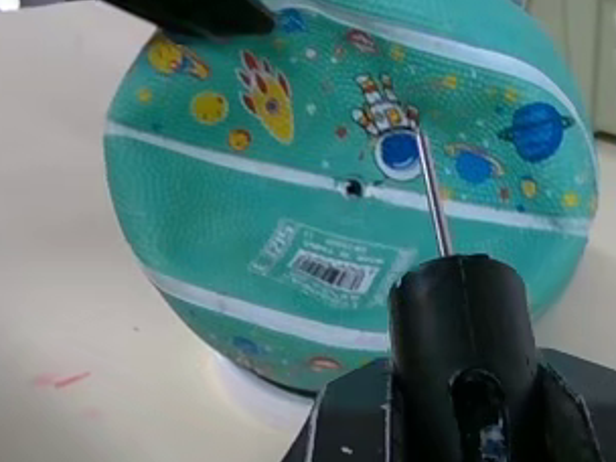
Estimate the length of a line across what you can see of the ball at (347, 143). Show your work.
Physical span ≈ 16.0 cm
Endpoints: (120, 223), (566, 68)
Apparent span = sqrt((566 - 120)^2 + (223 - 68)^2) = 472 px
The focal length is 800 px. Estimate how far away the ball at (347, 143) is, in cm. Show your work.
Depth = focal length * physical span / apparent span = 800 * 16.0 / 472 = 27.1 cm
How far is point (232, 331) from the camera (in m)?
0.267
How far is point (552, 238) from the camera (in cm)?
25.8
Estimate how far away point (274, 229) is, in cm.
27.0
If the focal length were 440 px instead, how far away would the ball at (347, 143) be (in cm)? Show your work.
Depth = focal length * physical span / apparent span = 440 * 16.0 / 472 = 14.9 cm
